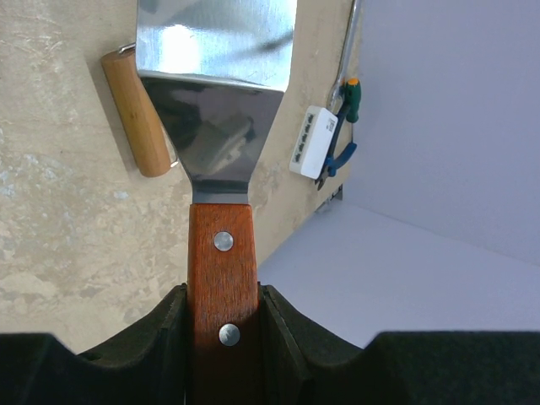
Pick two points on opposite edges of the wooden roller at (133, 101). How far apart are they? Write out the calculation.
Physical size ≈ 10.6 cm
Edges: (116, 51), (159, 175)
Size in the image = √((159 − 116)² + (175 − 51)²) = 131 px
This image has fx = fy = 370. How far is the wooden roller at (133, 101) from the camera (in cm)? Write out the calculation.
Depth = focal length × physical size ÷ size in the image = 370 × 10.6 ÷ 131 = 29.9 cm
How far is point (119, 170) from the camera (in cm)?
32.8
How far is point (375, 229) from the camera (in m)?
0.717
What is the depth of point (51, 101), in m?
0.263
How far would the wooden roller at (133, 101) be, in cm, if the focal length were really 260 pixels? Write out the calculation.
Depth = focal length × physical size ÷ size in the image = 260 × 10.6 ÷ 131 = 21.0 cm
